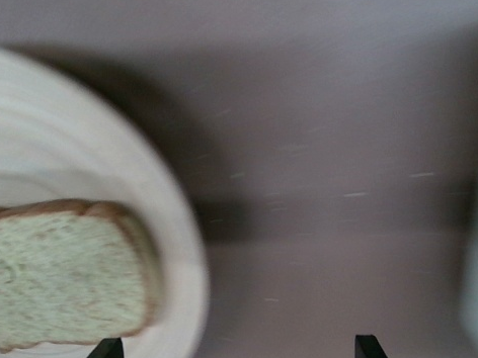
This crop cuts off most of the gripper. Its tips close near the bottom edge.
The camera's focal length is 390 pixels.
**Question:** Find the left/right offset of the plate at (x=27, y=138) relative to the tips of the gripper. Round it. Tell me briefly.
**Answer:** 14 centimeters to the left.

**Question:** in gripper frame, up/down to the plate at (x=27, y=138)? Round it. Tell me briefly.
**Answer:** Looks like 9 centimeters up.

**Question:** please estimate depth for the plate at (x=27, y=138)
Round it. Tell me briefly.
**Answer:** Depth: 25 centimeters.

